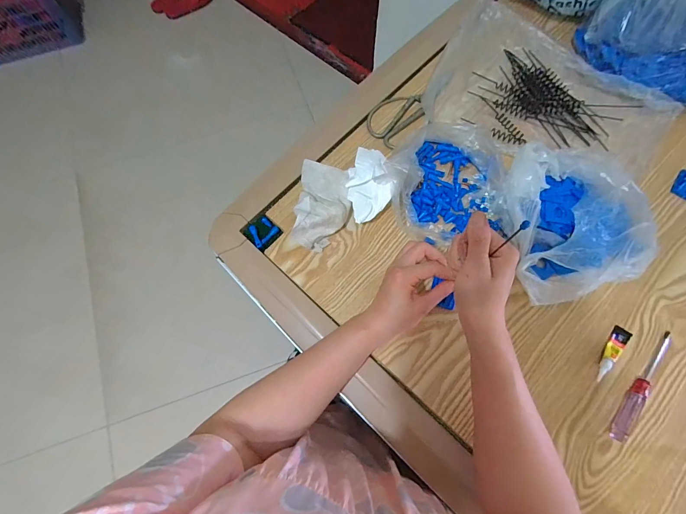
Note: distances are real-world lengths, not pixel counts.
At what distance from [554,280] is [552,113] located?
279 millimetres

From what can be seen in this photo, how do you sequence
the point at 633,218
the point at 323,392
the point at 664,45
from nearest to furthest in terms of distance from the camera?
the point at 323,392, the point at 633,218, the point at 664,45

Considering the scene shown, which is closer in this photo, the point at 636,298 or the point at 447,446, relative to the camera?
the point at 447,446

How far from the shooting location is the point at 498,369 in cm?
32.8

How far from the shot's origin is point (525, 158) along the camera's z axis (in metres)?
0.44

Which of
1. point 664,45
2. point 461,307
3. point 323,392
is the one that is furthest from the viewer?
point 664,45

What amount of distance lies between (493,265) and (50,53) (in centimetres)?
283.0

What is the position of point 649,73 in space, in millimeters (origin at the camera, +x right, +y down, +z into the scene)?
(458, -274, 516)

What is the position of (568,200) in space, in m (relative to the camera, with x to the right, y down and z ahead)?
(0.320, -0.081, 0.490)

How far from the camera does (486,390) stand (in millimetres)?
336

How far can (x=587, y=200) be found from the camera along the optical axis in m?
0.47

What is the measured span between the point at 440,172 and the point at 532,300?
21.9cm

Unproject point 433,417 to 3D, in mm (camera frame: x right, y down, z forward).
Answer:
(110, 195, 421)

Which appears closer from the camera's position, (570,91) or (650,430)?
(650,430)

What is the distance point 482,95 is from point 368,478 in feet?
1.89

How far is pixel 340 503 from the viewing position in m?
0.29

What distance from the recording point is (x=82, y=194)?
63.47 inches

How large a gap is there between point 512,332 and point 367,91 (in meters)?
0.44

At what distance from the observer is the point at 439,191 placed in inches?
19.79

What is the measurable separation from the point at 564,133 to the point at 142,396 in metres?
1.46

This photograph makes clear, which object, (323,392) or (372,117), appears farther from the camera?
(372,117)

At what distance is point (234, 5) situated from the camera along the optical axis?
7.059 feet

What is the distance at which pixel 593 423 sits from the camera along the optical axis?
0.41 meters
